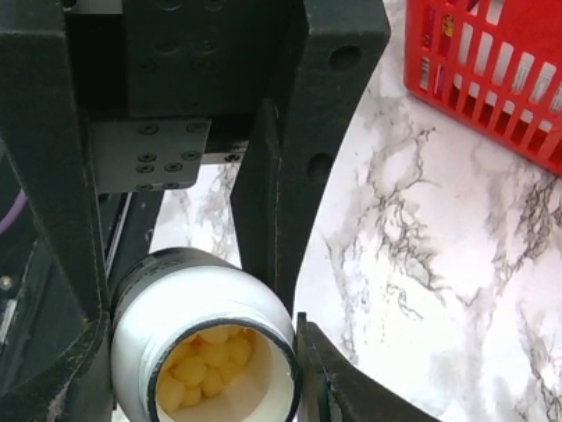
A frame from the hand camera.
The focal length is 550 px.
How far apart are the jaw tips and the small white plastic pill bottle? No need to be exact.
~0.02 m
